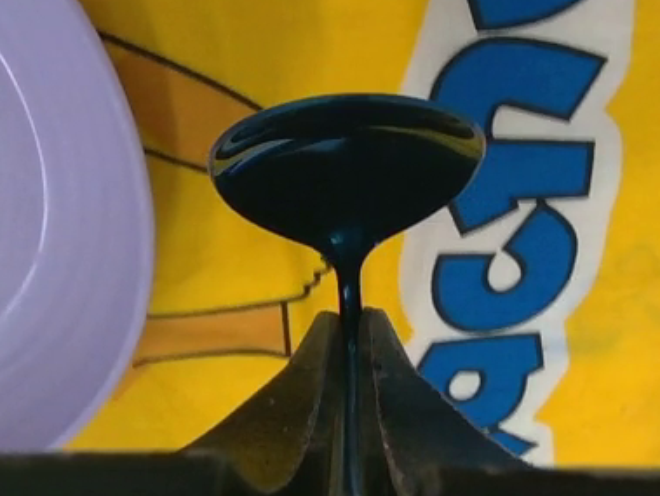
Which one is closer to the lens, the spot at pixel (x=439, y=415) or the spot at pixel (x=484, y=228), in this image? The spot at pixel (x=439, y=415)
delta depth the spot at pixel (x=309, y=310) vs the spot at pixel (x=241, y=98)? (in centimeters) 3.5 centimeters
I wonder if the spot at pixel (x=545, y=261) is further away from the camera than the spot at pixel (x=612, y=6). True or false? True
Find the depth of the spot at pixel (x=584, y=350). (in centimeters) 21.8 centimeters
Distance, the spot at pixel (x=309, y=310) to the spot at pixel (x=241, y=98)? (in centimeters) 6.7 centimeters
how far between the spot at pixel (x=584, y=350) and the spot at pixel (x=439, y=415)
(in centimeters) 14.5 centimeters
